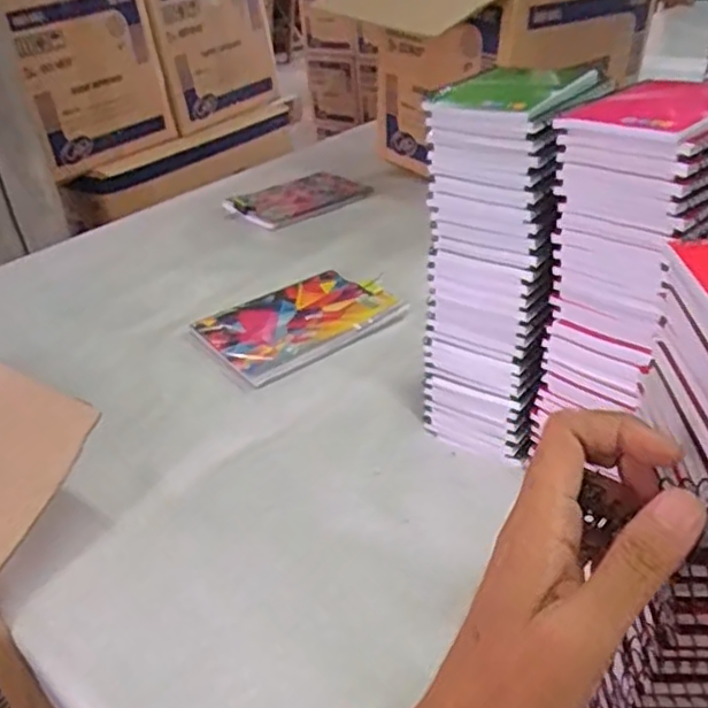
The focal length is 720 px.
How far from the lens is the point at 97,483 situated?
0.596m

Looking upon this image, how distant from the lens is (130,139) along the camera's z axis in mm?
1197

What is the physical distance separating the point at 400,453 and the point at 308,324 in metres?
0.221

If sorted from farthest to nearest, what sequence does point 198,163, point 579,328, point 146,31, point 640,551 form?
point 198,163 > point 146,31 > point 579,328 > point 640,551

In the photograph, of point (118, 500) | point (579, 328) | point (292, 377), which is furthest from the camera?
point (292, 377)

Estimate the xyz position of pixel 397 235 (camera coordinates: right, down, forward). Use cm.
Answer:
(5.6, -15.6, 94.4)

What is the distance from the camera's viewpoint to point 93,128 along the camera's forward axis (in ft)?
3.726

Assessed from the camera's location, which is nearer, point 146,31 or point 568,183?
point 568,183

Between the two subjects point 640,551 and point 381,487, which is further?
point 381,487

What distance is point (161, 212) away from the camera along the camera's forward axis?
107.8 centimetres

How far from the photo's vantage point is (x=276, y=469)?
60.5 cm

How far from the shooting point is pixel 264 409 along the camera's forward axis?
26.56 inches

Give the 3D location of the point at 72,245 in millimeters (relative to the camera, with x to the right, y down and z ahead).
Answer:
(-394, -152, 1012)

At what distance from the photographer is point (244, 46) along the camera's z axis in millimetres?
1243

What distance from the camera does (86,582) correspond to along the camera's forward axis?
52.0 centimetres

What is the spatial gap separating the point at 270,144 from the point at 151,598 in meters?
1.045

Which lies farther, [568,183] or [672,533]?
[568,183]

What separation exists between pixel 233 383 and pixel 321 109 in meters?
1.867

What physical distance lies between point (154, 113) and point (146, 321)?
0.536 meters

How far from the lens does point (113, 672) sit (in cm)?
45.9

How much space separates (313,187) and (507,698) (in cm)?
95.5

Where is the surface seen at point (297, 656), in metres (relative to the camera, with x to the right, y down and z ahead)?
(-0.037, 0.195, 0.464)

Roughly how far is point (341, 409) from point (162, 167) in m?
0.769
